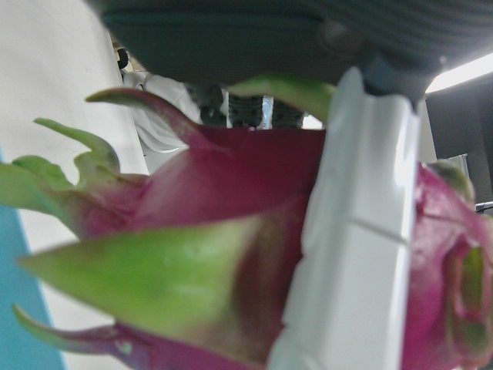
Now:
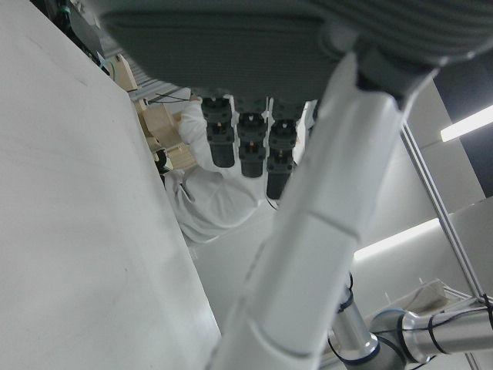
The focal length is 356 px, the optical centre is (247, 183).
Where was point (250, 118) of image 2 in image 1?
moved
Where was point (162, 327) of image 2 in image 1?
hidden
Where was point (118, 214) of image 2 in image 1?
[64, 73]
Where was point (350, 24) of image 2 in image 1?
on the gripper
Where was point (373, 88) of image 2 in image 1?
on the gripper
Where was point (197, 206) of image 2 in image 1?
hidden
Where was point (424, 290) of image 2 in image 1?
hidden
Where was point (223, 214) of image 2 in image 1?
hidden
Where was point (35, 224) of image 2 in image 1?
out of view
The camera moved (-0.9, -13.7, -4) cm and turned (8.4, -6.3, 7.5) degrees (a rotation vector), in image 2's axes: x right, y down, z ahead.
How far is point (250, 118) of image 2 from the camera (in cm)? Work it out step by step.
Match in image 1: it moved, so can't triangulate
Depth: about 18.3 cm
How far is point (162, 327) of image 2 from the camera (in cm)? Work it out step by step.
Match in image 1: hidden, so can't triangulate
Depth: about 79.5 cm
